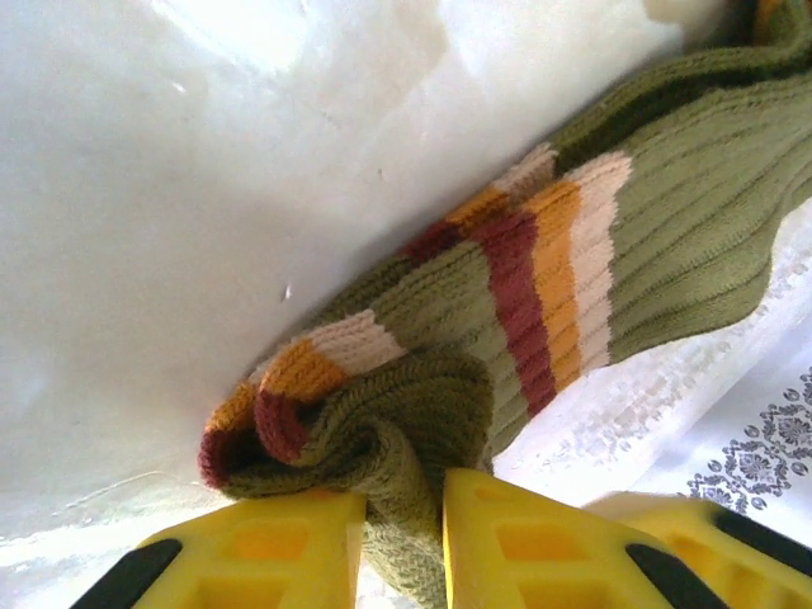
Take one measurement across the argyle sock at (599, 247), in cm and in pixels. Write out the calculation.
Physical span ≈ 10.4 cm
Edge pixels: (350, 487), (774, 80)
Span in pixels = √((774 - 350)² + (487 - 80)²) = 588 px
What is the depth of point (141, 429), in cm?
6.9
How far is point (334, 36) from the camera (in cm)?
5.0
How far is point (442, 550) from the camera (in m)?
0.094
